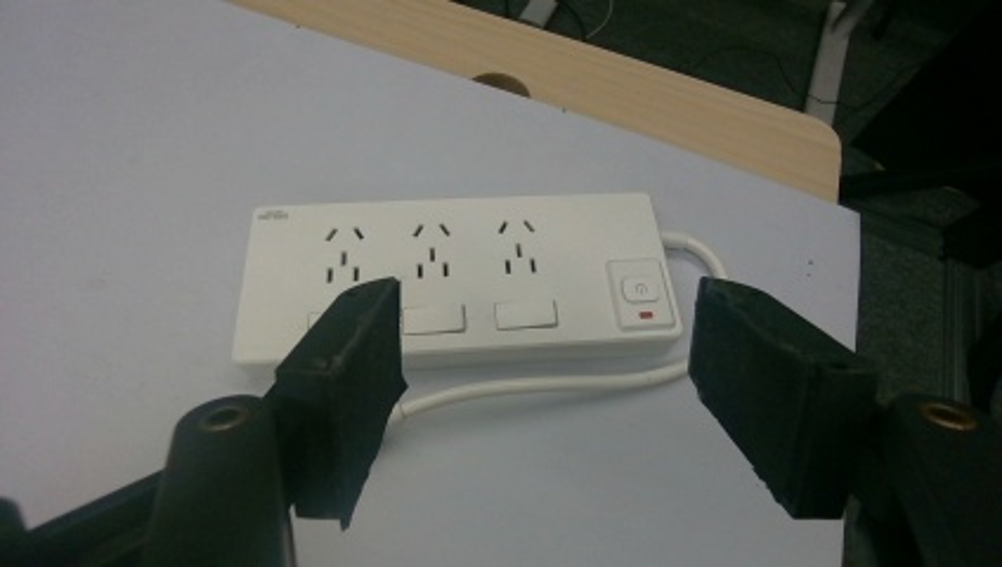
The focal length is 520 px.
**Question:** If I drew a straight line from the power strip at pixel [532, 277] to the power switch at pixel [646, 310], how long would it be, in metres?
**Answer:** 0.058 metres.

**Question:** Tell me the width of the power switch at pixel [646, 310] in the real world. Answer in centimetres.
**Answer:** 2.9 centimetres.

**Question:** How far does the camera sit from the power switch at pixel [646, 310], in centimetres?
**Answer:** 25.1 centimetres.

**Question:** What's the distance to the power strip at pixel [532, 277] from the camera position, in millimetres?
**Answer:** 257 millimetres.

